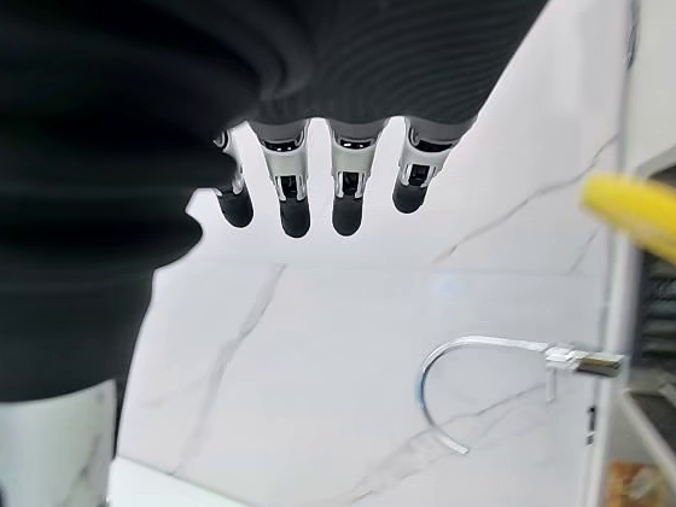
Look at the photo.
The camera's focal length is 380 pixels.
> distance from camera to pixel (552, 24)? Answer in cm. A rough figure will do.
70 centimeters
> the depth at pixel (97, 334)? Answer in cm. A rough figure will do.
6 centimeters
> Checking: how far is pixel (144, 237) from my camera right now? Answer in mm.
65 millimeters
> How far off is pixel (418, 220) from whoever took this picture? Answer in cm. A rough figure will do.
75 centimeters
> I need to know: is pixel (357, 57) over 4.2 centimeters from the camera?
yes
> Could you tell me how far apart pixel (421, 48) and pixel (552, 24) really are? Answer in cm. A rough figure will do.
80 centimeters
